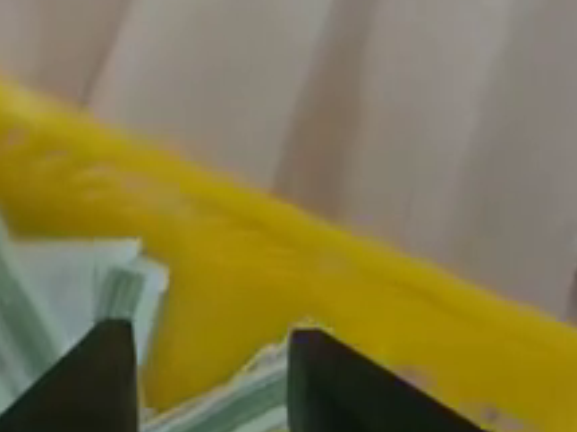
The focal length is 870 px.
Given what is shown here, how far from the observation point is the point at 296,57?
0.196 metres

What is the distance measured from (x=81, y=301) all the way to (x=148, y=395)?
2.7 centimetres

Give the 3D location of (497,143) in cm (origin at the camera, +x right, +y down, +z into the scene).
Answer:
(5.0, -1.8, 22.3)

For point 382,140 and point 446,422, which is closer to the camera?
point 446,422

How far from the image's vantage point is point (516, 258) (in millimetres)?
229

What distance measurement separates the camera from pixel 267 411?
199 mm

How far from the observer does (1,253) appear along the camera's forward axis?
167mm

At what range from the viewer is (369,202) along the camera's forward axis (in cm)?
20.9

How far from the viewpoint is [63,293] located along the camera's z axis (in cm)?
17.4

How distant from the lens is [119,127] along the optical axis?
7.10 inches

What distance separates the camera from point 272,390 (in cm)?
19.8

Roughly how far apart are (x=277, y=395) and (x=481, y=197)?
2.79 inches

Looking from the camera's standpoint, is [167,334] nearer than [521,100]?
Yes

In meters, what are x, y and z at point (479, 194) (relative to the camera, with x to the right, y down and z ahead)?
(0.045, -0.005, 0.222)

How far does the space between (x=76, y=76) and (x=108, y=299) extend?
4.7cm

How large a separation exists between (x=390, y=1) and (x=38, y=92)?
0.084 m

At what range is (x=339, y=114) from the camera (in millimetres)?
203

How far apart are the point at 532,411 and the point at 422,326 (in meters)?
0.029

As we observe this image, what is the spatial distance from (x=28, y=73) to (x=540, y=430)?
0.396ft

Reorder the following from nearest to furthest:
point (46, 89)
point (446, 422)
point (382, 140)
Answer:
point (446, 422) < point (46, 89) < point (382, 140)

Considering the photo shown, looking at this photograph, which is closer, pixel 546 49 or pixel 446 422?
pixel 446 422

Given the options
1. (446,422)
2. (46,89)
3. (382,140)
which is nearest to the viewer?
(446,422)

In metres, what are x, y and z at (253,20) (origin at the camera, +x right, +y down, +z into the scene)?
(-0.008, -0.043, 0.191)
